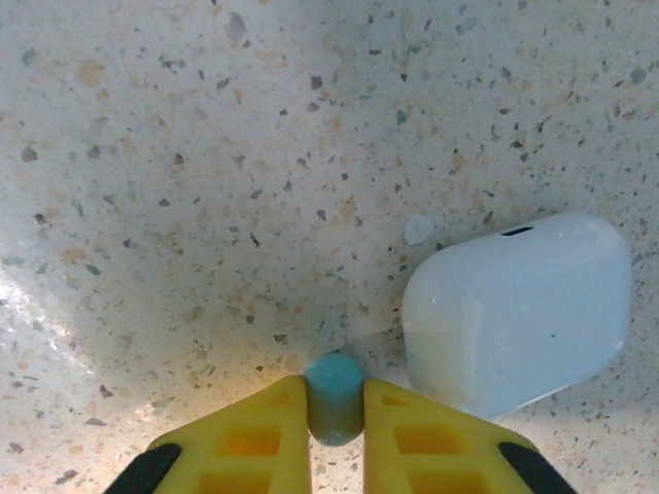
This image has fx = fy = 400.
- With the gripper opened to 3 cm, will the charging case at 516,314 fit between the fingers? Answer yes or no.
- No
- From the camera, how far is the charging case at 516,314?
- Approx. 0.09 m
